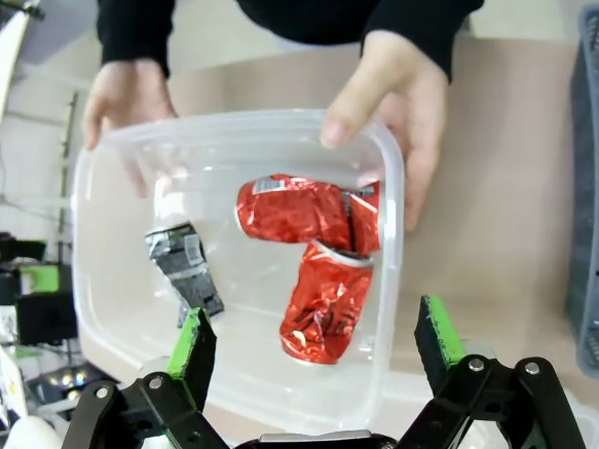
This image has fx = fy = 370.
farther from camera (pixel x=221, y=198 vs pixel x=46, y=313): Pixel x=46, y=313
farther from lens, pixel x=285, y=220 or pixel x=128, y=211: Pixel x=128, y=211
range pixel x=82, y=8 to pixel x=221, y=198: 321.1 centimeters
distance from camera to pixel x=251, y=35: 161.0 centimeters
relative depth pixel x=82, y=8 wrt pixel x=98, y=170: 204.0 centimeters
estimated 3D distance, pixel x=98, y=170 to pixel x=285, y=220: 22.2 centimeters
